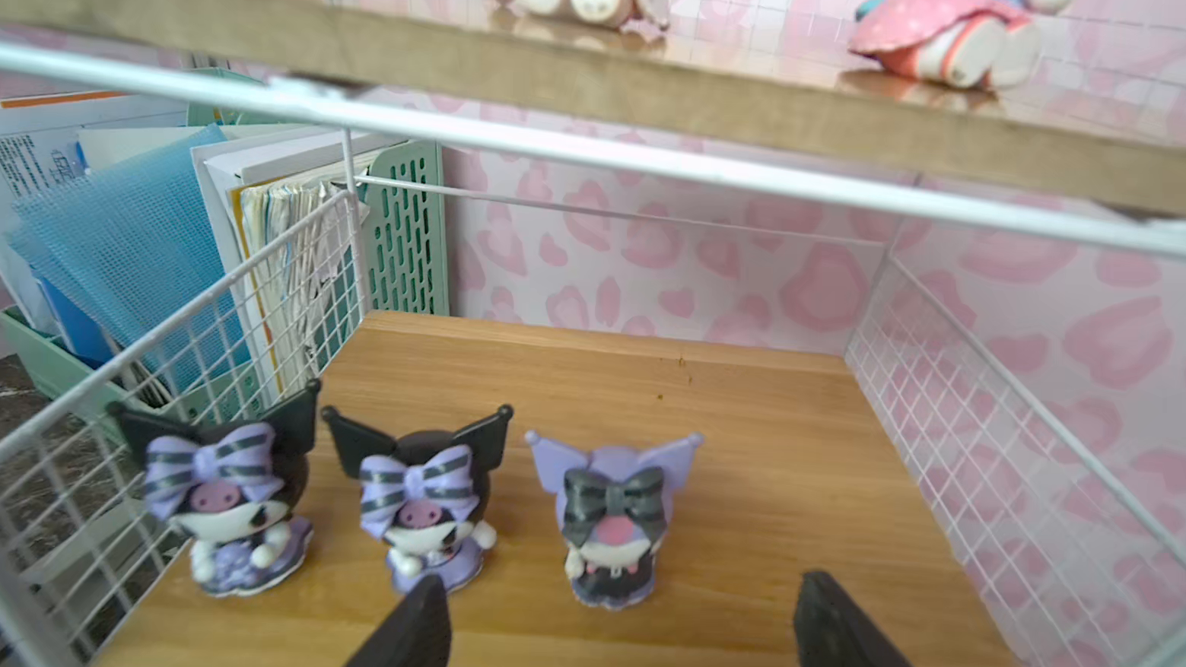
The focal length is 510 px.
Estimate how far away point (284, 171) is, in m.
0.40
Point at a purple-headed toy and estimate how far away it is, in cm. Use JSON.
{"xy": [614, 488], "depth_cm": 14.8}
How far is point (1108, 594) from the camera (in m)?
0.41
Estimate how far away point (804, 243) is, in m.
0.42
